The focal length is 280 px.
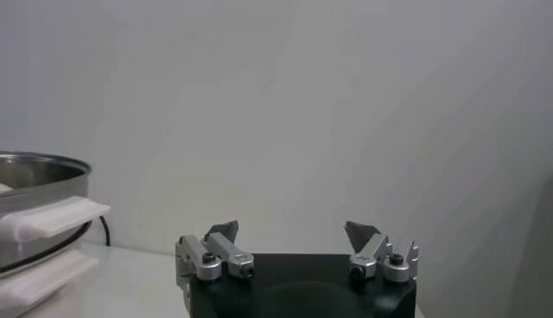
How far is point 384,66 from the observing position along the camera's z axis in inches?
20.91

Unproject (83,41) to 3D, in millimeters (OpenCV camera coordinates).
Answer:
(-418, -254, 597)

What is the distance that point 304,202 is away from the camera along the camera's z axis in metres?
0.58

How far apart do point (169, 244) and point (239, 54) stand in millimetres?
430

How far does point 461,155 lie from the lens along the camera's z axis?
21.20 inches

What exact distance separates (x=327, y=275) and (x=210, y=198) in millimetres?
482

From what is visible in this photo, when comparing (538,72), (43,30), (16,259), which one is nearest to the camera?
(16,259)

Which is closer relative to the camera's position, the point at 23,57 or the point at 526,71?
the point at 526,71

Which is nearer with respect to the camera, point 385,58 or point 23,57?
point 385,58

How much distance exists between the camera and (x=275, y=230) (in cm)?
59.2

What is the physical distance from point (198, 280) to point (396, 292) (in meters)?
0.10

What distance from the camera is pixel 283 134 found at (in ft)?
1.86

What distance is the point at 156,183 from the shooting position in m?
0.61

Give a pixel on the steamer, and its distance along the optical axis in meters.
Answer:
(34, 174), 0.423 meters

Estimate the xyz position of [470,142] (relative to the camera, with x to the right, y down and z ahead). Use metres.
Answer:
(0.363, -0.034, 0.534)

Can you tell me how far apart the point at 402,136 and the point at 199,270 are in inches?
19.66

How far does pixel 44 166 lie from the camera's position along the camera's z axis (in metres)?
0.42

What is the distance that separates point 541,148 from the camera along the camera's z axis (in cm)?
52.3
